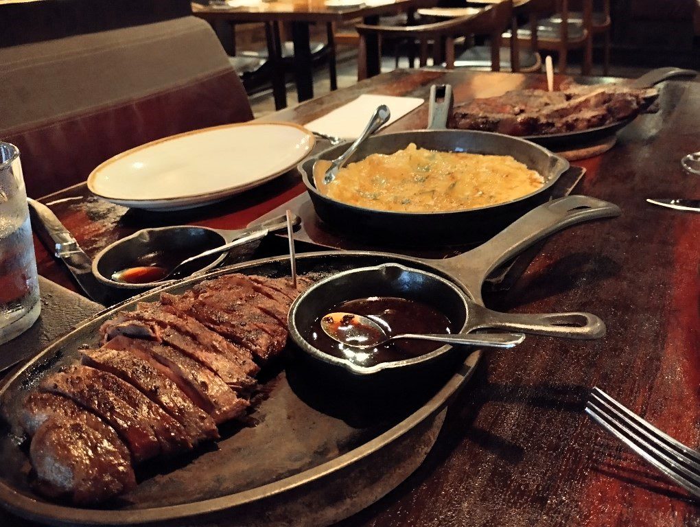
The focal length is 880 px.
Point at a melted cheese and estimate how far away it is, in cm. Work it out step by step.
Location: (432, 180)
Endpoints: (325, 189), (541, 178)
Size in pixels = sqrt((541 - 325)^2 + (189 - 178)^2) = 216 px
Physical size: about 18.7 cm
Distance from the camera = focal length * physical size / size in pixels = 880 * 18.7 / 216 = 76.2 cm
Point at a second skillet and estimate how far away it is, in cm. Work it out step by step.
Location: (434, 219)
Endpoints: (313, 203), (567, 165)
Size in pixels = sqrt((567 - 313)^2 + (203 - 165)^2) = 257 px
Physical size: about 20.1 cm
Distance from the camera = focal length * physical size / size in pixels = 880 * 20.1 / 257 = 68.8 cm
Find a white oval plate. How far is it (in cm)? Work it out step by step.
Location: (201, 165)
Endpoints: (90, 189), (314, 141)
Size in pixels = sqrt((314 - 90)^2 + (189 - 141)^2) = 229 px
Physical size: about 22.2 cm
Distance from the camera = focal length * physical size / size in pixels = 880 * 22.2 / 229 = 85.3 cm
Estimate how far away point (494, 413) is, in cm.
52.9
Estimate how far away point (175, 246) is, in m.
0.689
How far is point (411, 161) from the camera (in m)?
0.795
